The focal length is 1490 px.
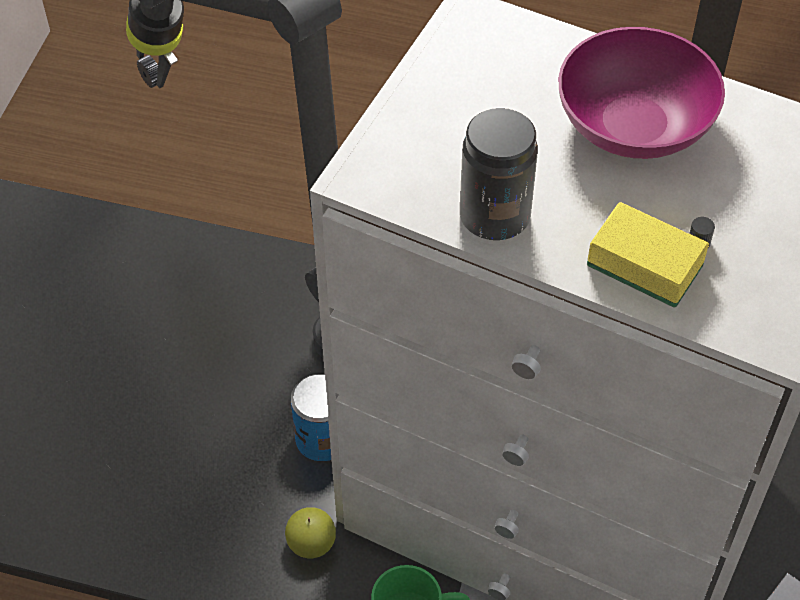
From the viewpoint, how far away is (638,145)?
136.6 cm

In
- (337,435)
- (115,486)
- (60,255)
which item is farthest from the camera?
(60,255)

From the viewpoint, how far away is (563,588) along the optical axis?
175.6 centimetres

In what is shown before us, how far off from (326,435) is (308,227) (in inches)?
50.13

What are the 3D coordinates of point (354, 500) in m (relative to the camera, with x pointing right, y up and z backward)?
(-0.056, -0.249, -1.845)

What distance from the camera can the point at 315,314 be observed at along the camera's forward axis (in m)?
2.14

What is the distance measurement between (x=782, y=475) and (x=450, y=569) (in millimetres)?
474

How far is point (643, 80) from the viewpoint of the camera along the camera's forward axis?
1.47m

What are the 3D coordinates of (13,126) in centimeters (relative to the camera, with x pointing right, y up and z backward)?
(-86.8, 39.0, -333.7)

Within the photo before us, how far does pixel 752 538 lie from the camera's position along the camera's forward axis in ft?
6.33

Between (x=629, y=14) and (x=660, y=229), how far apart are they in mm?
2316

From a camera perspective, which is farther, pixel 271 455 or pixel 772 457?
pixel 271 455

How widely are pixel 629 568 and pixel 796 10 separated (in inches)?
88.84

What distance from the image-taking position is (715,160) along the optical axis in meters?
1.42

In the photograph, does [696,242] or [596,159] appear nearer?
[696,242]

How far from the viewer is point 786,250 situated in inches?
53.54

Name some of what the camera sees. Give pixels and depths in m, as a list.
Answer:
- gear (148, 70): 2.087 m
- jar (498, 174): 1.287 m

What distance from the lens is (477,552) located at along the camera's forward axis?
5.879ft
